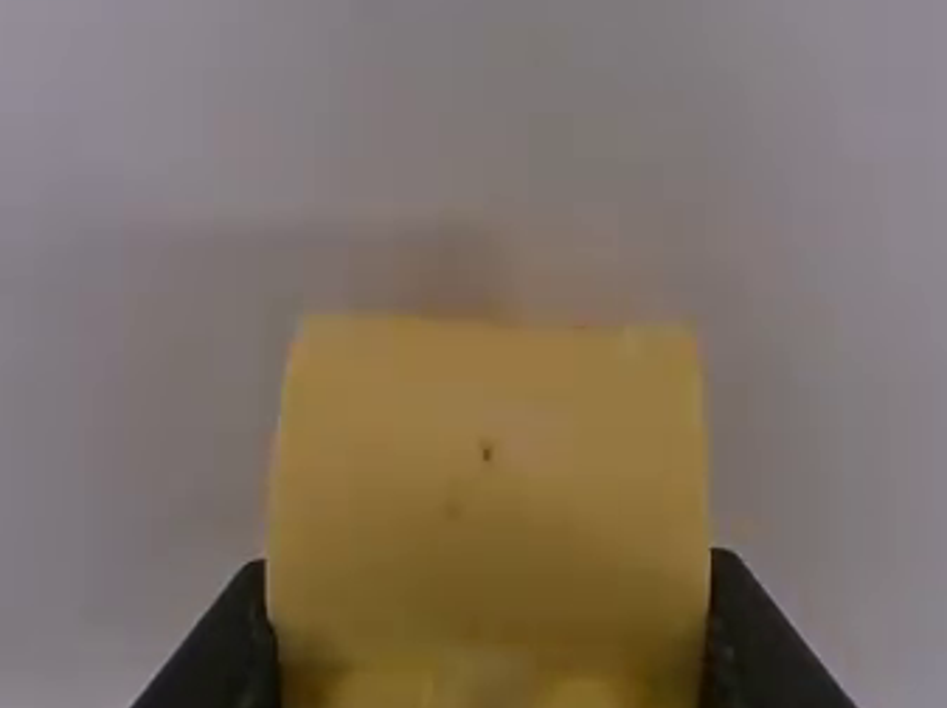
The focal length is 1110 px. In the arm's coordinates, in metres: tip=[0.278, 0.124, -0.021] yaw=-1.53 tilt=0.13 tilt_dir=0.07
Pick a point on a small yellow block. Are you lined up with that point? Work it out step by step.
Small yellow block: pixel (487, 484)
Going straight down, the gripper lands at: (494, 619)
Offset right in the picture ≈ 0.000 m
Offset up in the picture ≈ 0.020 m
Picture right, in the arm's axes = (cos(yaw), sin(yaw)) = (cos(-1.53), sin(-1.53)) = (0.041, -0.999)
Picture up, in the arm's axes = (-sin(yaw), cos(yaw)) = (0.999, 0.041)
Move = offset right * picture right + offset up * picture up = 0.000 * (0.041, -0.999) + 0.020 * (0.999, 0.041) = (0.020, 0.001) m
Goal = tip + move = (0.278, 0.124) + (0.020, 0.001) = (0.298, 0.125) m
Length of the move = sqrt(0.020^2 + 0.001^2) = 0.02002 m
Lined up (within 0.02 m)? 0.02002 >= 0.02, so no
